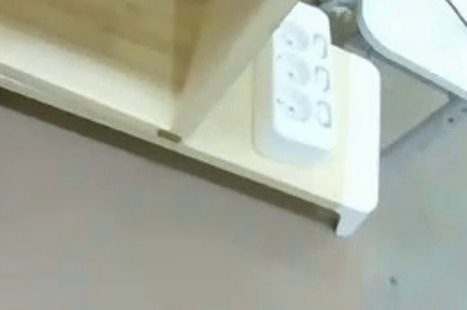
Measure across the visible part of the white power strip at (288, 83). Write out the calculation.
Real span ≈ 7.7 cm
Opposite edges: (255, 83), (332, 83)
Span in the image = 332 - 255 = 77 px
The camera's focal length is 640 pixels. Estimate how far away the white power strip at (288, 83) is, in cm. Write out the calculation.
Depth = focal length · real span / span in the image = 640 · 7.7 / 77 = 64.0 cm
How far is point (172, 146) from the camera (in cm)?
57.6
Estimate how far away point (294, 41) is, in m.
0.631
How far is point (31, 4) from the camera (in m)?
0.548
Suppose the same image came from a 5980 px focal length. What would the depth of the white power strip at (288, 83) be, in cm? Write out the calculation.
Depth = focal length · real span / span in the image = 5980 · 7.7 / 77 = 598.0 cm
